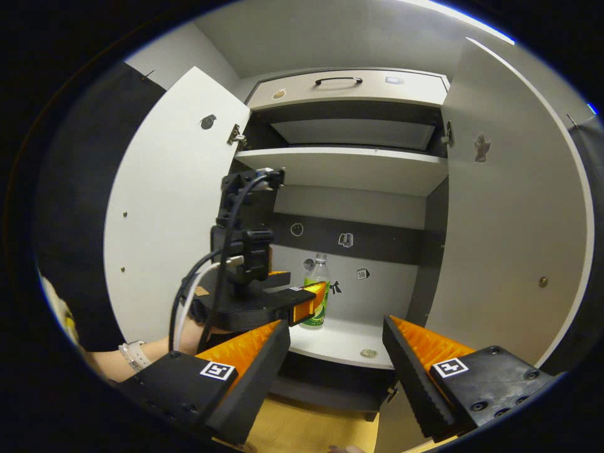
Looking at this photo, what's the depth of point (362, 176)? 461 mm
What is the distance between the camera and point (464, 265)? 185 mm
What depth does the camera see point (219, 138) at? 382 mm
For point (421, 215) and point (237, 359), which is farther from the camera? Point (421, 215)
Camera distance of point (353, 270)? 563 mm
